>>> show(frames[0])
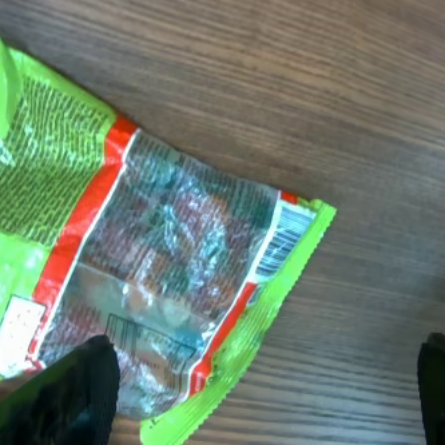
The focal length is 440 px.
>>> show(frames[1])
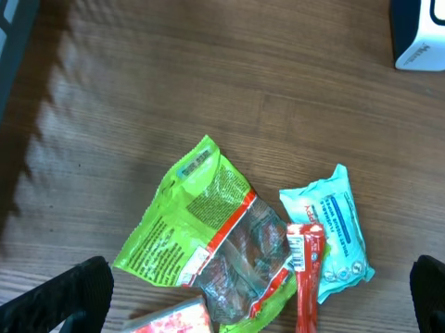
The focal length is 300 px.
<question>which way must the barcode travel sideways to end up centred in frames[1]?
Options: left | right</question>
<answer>left</answer>
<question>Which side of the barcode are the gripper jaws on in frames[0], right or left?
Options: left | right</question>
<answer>left</answer>
